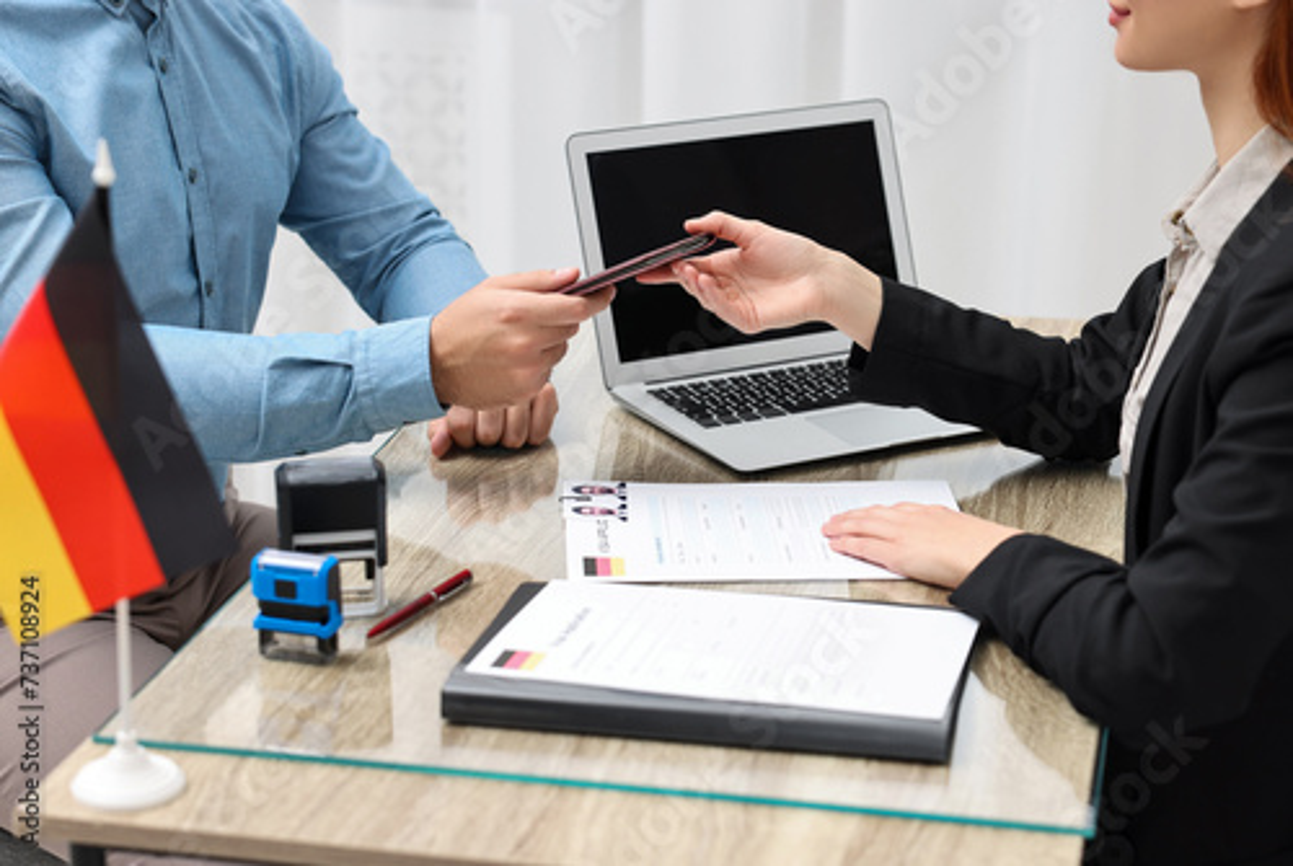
Input: Guess how far the point at (78, 554) is from the lens. In feet, please. Roughly is fine. Say it as you would aloud.
Output: Four feet
Input: how far is the laptop keyboard at (761, 394) from the point at (1221, 642) in real life
In feet, please. Roughly is fine. Say it as you would aloud.
Output: Two feet
Input: Let me know the depth of the white document at (738, 650). In feet, please. Roughly is fine. Say it as you would aloud.
Output: Five feet
